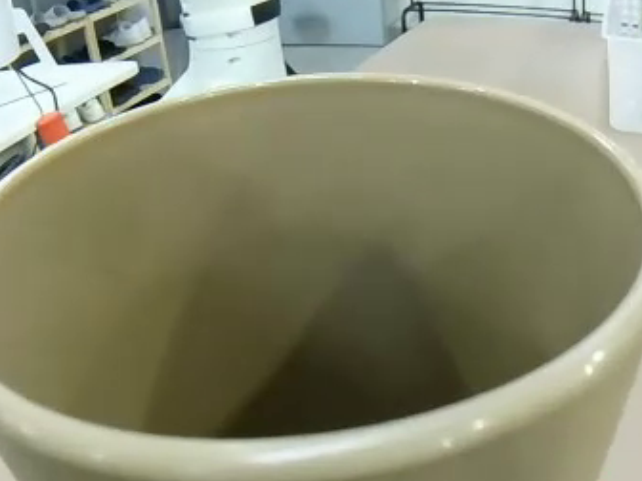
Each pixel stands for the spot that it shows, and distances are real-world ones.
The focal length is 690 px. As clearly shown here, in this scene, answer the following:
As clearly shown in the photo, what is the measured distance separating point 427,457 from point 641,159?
0.447 metres

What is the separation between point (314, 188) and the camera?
129 mm

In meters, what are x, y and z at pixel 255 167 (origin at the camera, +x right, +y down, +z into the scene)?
(-0.012, -0.014, 0.127)

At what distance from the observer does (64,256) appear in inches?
4.20

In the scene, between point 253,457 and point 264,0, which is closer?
point 253,457

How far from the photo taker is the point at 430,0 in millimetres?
3893

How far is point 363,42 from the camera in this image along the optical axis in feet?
12.638

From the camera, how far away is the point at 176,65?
397.8 cm

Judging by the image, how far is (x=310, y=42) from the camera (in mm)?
3976

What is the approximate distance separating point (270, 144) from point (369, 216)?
0.023 m

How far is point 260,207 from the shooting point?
0.425 ft

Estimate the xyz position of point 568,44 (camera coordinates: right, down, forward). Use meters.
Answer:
(0.265, -0.217, 0.702)

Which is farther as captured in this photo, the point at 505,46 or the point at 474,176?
the point at 505,46

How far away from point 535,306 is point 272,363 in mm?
58

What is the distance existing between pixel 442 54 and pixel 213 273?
2.015ft

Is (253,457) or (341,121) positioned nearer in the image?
(253,457)

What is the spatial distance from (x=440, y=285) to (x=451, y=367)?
0.059ft

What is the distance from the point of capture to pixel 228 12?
2.451ft

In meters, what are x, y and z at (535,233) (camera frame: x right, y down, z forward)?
(0.035, -0.001, 0.110)

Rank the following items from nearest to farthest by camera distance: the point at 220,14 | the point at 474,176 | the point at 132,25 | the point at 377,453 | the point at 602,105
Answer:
1. the point at 377,453
2. the point at 474,176
3. the point at 602,105
4. the point at 220,14
5. the point at 132,25

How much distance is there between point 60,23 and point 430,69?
2558mm

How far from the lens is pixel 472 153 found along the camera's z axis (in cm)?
11.6

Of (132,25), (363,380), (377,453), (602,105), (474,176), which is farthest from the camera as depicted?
(132,25)
